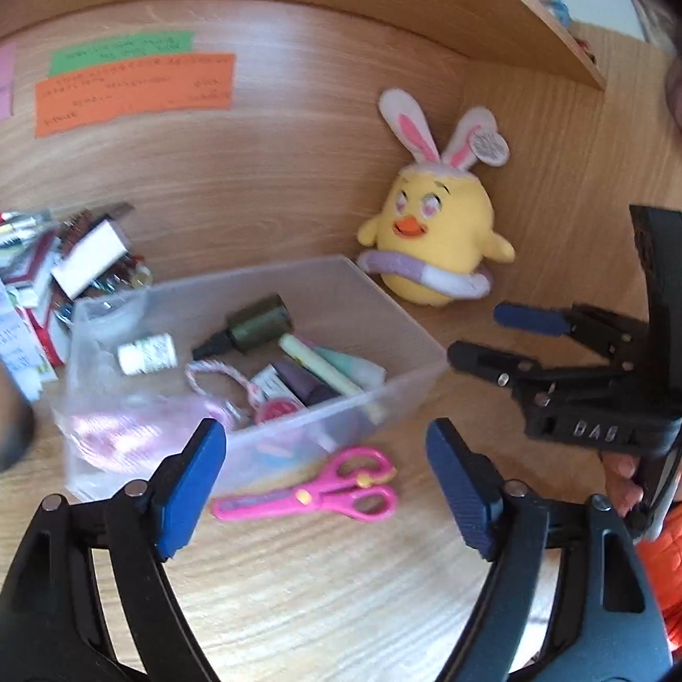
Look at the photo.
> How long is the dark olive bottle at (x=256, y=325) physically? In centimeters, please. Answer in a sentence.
Along its longest axis, the dark olive bottle at (x=256, y=325) measures 9.2 cm.
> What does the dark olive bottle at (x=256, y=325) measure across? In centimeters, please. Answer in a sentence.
The physical width of the dark olive bottle at (x=256, y=325) comes out to 3.5 cm.
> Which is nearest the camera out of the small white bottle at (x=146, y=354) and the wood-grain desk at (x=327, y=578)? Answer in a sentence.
Comparing how far the small white bottle at (x=146, y=354) and the wood-grain desk are from the camera, the nearer is the wood-grain desk.
